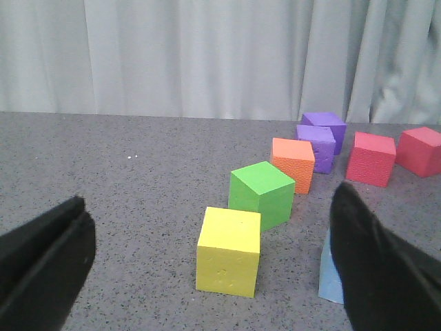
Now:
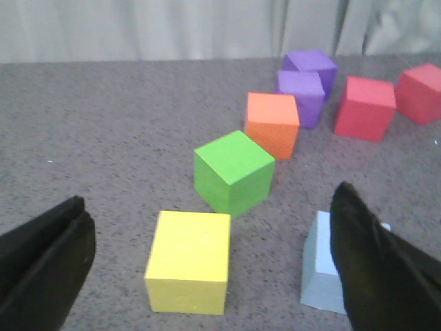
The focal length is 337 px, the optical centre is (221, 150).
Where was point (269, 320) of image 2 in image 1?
[291, 305]
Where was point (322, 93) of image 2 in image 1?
[334, 141]
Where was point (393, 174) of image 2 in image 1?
[397, 210]
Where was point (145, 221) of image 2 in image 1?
[188, 227]
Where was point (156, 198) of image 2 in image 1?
[196, 213]
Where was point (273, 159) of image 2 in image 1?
[294, 181]
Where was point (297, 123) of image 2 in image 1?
[313, 160]
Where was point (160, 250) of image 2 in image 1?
[208, 232]
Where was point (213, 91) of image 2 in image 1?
[242, 141]
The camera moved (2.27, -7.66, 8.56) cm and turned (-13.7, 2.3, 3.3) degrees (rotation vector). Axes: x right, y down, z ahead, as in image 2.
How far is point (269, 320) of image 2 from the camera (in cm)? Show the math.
Same point in image 1: (291, 305)
Lens distortion: small
With the camera's turn undone = (291, 305) rotated by (13.7, -2.3, -3.3) degrees = (278, 211)
Disparity in y = 211 - 320 = -109 px
Pixels from centre = 211 - 150 = 61 px
Depth = (focal length * move down - pixels from centre * move ahead) / disparity = (337 * (-7.66) - 61 * 8.56) / (-109) = (-2581.42 - 522.16) / (-109) = -3103.58 / (-109) = 28.5 cm
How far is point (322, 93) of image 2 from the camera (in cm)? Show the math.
Same point in image 1: (334, 141)
Lens distortion: small
With the camera's turn undone = (334, 141) rotated by (13.7, -2.3, -3.3) degrees = (320, 53)
Disparity in y = 53 - 93 = -40 px
Pixels from centre = 53 - 150 = -97 px
Depth = (focal length * move down - pixels from centre * move ahead) / disparity = (337 * (-7.66) - (-97) * 8.56) / (-40) = (-2581.42 - (-830.32)) / (-40) = -1751.1 / (-40) = 43.8 cm
